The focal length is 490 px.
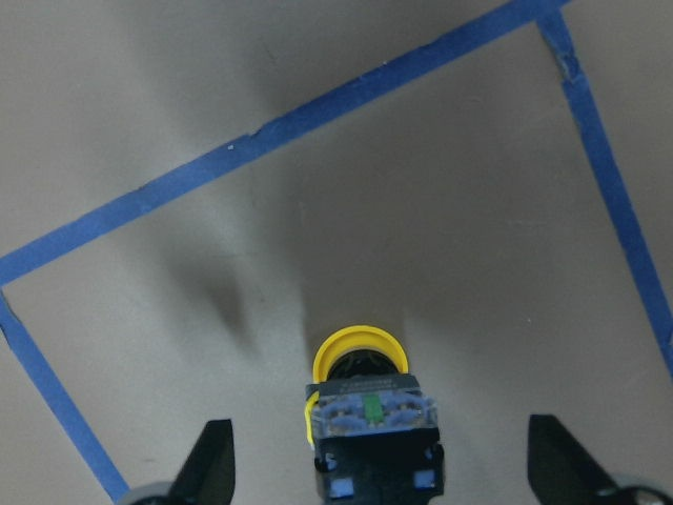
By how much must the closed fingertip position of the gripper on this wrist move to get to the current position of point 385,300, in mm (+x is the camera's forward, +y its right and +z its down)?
(40, 6, -39)

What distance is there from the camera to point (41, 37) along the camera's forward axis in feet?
0.58

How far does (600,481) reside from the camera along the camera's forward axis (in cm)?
11.0

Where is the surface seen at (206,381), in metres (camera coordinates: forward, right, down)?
(0.203, -0.055, 0.053)

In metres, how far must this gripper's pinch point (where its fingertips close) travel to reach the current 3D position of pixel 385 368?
0.02

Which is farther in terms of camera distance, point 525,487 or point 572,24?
point 525,487

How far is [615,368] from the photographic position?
210 millimetres

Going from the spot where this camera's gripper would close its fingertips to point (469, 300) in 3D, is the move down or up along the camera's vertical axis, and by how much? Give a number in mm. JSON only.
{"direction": "up", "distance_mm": 39}

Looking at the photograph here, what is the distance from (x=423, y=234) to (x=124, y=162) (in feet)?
0.39

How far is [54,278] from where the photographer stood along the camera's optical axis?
0.629ft

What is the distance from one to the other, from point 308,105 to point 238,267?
69mm

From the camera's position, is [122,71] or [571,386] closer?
[122,71]

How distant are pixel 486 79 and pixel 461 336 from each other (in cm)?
10.3

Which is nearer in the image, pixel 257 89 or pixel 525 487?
pixel 257 89

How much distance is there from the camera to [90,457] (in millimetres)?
206

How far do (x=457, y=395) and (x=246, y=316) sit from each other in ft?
0.32

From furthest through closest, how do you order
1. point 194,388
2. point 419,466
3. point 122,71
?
point 194,388 > point 122,71 > point 419,466

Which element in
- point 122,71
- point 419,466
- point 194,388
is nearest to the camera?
point 419,466

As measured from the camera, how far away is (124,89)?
0.18 metres

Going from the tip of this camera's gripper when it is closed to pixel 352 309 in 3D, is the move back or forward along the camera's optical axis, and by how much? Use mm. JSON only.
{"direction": "forward", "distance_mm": 40}

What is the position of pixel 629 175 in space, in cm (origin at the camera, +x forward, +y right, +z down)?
(19.6, 11.6, -3.2)

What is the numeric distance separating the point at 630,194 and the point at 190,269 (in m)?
0.18

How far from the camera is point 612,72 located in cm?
18.8

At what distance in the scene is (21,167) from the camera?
0.603 ft

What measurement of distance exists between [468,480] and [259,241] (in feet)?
0.46

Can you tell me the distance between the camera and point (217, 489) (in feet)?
0.42

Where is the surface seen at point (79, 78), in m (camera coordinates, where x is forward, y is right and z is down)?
(0.179, -0.096, -0.065)
